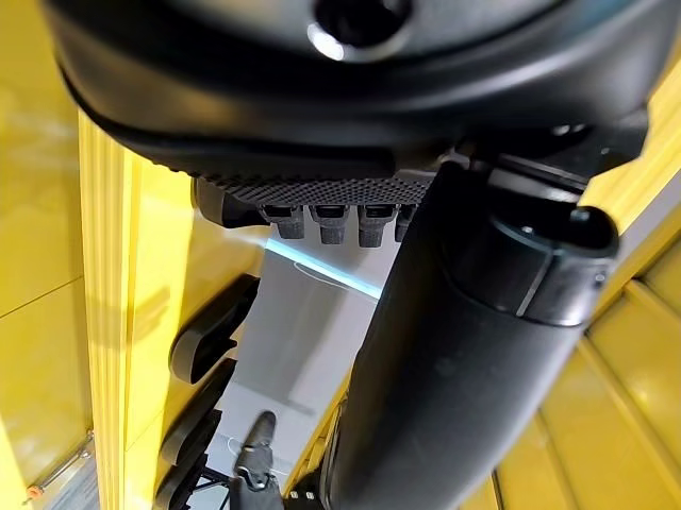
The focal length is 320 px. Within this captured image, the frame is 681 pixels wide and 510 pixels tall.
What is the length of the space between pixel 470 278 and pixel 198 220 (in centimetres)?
45.7

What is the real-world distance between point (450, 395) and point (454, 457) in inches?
0.75

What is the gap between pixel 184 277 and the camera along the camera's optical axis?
469mm

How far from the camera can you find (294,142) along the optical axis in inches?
2.25

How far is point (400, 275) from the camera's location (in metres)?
0.066

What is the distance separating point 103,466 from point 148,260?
0.453 m

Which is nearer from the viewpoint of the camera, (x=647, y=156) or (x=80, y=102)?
(x=80, y=102)

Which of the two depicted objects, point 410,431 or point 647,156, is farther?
point 647,156

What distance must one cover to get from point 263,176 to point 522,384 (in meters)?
0.069

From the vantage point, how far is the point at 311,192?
89mm

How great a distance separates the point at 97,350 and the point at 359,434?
481 mm

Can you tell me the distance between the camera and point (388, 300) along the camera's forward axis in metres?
0.070

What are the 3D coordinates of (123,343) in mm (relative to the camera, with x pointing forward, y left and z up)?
(405, 291, -96)

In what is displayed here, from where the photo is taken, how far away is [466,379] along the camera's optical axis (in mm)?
62

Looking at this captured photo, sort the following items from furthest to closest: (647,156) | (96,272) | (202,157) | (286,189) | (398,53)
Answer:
(96,272) > (647,156) > (286,189) > (202,157) > (398,53)

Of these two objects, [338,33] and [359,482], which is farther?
[359,482]

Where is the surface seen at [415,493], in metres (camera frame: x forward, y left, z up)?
(0.083, -0.016, -0.058)

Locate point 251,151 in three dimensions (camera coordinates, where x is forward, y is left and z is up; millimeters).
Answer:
(60, 19, 22)

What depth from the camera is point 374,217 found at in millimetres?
127

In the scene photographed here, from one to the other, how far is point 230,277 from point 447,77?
63.8 cm

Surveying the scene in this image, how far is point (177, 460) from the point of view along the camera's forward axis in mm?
686

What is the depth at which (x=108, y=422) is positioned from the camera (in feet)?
1.604

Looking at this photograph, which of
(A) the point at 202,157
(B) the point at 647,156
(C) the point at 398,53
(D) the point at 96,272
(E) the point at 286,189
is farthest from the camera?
(D) the point at 96,272
